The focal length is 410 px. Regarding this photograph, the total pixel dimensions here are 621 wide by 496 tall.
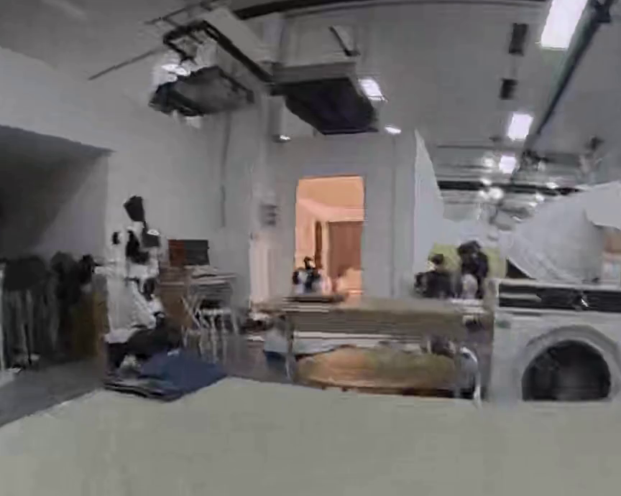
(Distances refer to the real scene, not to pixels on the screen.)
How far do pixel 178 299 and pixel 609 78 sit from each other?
8433 mm

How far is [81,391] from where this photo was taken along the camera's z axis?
287.2 centimetres

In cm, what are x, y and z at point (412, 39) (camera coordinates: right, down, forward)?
(153.9, -379.7, 672.4)

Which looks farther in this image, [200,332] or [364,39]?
[364,39]

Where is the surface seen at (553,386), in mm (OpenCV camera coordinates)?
(856, 481, 1213)

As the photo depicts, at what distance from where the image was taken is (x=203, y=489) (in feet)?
1.589

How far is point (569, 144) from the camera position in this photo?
24.196 ft

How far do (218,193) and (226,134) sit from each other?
0.930m

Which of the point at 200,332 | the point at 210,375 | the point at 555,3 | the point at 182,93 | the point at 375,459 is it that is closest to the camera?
the point at 375,459

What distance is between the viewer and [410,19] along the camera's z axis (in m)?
6.163

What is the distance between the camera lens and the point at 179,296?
4.557 metres

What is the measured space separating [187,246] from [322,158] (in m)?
2.541

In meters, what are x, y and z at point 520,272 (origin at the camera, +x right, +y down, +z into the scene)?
(0.985, 0.091, 1.767)

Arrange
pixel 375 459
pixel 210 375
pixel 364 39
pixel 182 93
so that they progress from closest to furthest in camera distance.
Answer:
pixel 375 459, pixel 210 375, pixel 182 93, pixel 364 39

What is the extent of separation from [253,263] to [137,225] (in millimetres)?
2717

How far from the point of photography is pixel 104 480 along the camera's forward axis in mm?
499

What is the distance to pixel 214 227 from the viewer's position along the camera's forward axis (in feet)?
20.944

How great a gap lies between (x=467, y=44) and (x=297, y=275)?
223.49 inches

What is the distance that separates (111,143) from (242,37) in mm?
1936

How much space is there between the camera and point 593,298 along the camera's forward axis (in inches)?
44.90

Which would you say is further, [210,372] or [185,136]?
[185,136]

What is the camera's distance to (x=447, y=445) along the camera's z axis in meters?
0.600

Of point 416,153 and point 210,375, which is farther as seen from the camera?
point 416,153
